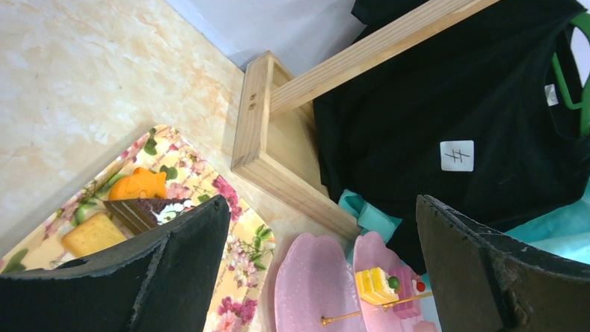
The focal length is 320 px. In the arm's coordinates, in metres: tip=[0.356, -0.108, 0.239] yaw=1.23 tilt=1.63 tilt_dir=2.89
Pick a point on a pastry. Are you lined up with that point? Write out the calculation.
Pastry: at (97, 234)
Spot straight below the gripper: (78, 310)
Error right in the image ≈ -0.020 m, ignoring height (the point only appears right of the landing spot because of the viewpoint)
Error up in the image ≈ 0.050 m
Image right, in the arm's axes = (cos(yaw), sin(yaw)) = (cos(1.23), sin(1.23)) = (0.334, 0.942)
Image up, in the arm's axes = (-sin(yaw), cos(yaw)) = (-0.942, 0.334)
Move = error right * image right + error up * image up = -0.020 * (0.334, 0.942) + 0.050 * (-0.942, 0.334) = (-0.054, -0.002) m
New position = tip + move = (0.356, -0.108) + (-0.054, -0.002) = (0.302, -0.110) m
Length of the move = sqrt((-0.054)^2 + (-0.002)^2) = 0.054 m
Lined up (within 0.02 m)? 0.054 >= 0.02, so no
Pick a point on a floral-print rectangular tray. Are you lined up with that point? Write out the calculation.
Floral-print rectangular tray: at (161, 152)
Spot straight below the gripper: (78, 310)
Error right in the image ≈ -0.004 m
Error up in the image ≈ 0.165 m
Image right, in the arm's axes = (cos(yaw), sin(yaw)) = (cos(1.23), sin(1.23)) = (0.334, 0.942)
Image up, in the arm's axes = (-sin(yaw), cos(yaw)) = (-0.942, 0.334)
Move = error right * image right + error up * image up = -0.004 * (0.334, 0.942) + 0.165 * (-0.942, 0.334) = (-0.157, 0.051) m
New position = tip + move = (0.356, -0.108) + (-0.157, 0.051) = (0.199, -0.057) m
Length of the move = sqrt((-0.157)^2 + 0.051^2) = 0.165 m
Lined up (within 0.02 m)? 0.165 >= 0.02, so no
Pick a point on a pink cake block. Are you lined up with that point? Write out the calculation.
Pink cake block: at (407, 309)
Spot straight below the gripper: (78, 310)
Error right in the image ≈ 0.349 m
Error up in the image ≈ 0.088 m
Image right, in the arm's axes = (cos(yaw), sin(yaw)) = (cos(1.23), sin(1.23)) = (0.334, 0.942)
Image up, in the arm's axes = (-sin(yaw), cos(yaw)) = (-0.942, 0.334)
Move = error right * image right + error up * image up = 0.349 * (0.334, 0.942) + 0.088 * (-0.942, 0.334) = (0.034, 0.358) m
New position = tip + move = (0.356, -0.108) + (0.034, 0.358) = (0.390, 0.250) m
Length of the move = sqrt(0.034^2 + 0.358^2) = 0.360 m
Lined up (within 0.02 m)? 0.360 >= 0.02, so no
